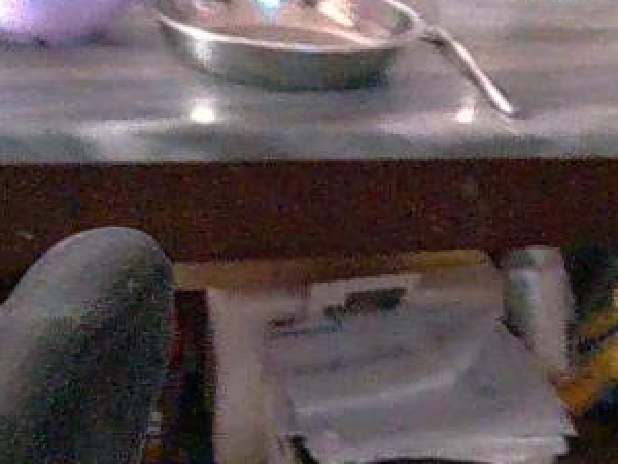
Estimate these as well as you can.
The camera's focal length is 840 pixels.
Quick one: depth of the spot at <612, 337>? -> Approximately 97.3 centimetres.
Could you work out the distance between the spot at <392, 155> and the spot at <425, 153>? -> Approximately 1.7 centimetres.
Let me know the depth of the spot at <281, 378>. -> Approximately 90.2 centimetres.
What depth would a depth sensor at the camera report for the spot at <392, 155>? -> Approximately 40.6 centimetres.
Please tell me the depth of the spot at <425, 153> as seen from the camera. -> Approximately 40.9 centimetres.
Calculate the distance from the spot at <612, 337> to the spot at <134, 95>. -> Approximately 74.2 centimetres.
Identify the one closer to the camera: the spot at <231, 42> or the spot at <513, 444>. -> The spot at <231, 42>.
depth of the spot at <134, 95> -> Approximately 41.0 centimetres.
